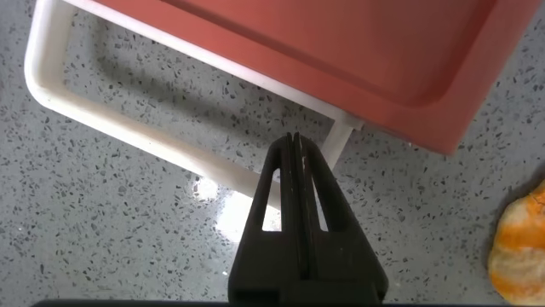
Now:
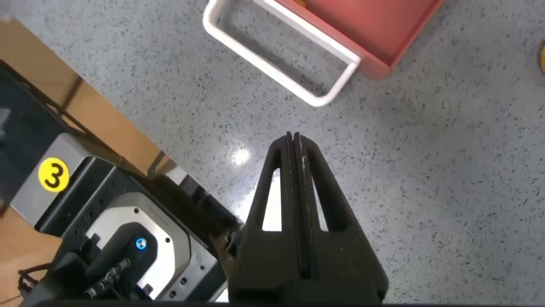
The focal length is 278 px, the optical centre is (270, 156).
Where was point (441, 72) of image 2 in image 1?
hidden
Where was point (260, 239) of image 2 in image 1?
on the gripper
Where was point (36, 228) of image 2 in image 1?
out of view
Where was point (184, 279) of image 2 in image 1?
out of view
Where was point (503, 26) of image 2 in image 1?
[432, 228]
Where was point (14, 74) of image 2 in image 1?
out of view
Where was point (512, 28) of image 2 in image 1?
[443, 230]
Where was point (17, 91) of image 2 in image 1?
out of view
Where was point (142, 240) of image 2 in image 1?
out of view
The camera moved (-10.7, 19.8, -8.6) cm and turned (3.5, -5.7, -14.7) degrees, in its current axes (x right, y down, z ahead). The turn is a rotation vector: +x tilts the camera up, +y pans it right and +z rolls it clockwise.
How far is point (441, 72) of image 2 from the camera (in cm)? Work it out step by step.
Match in image 1: hidden, so can't triangulate
Estimated depth: about 25.9 cm
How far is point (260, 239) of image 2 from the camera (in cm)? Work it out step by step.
Match in image 1: it moves with the camera, so can't triangulate
Estimated depth: about 7.5 cm
